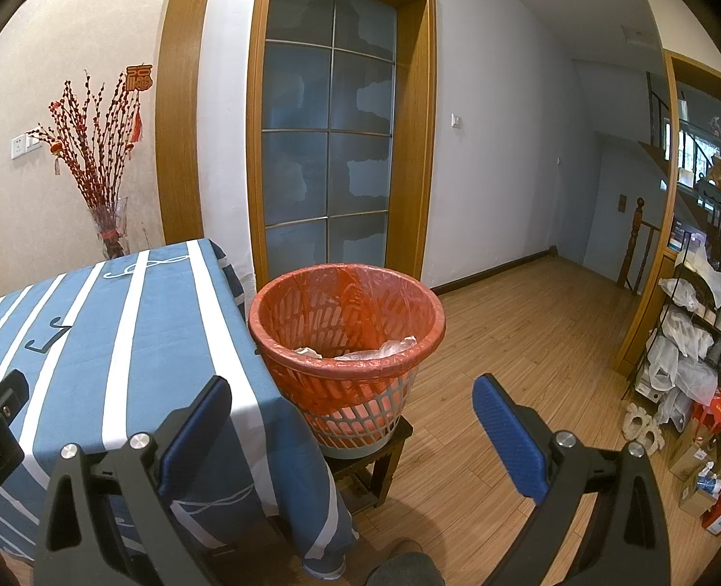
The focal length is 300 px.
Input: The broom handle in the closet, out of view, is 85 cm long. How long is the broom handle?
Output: The broom handle is 85 cm long.
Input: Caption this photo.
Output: A robot's grippers reach out in a wood-floored room with a covered table and a basket on a stool.
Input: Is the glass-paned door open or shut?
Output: The glass-paned door appears to be shut.
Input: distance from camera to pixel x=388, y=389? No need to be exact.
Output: 14 inches
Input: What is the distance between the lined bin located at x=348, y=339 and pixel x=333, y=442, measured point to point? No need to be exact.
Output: 9 inches
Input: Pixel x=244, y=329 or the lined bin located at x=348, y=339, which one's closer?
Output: Pixel x=244, y=329
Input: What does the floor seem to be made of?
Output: The floor seems to be made of wood planks.
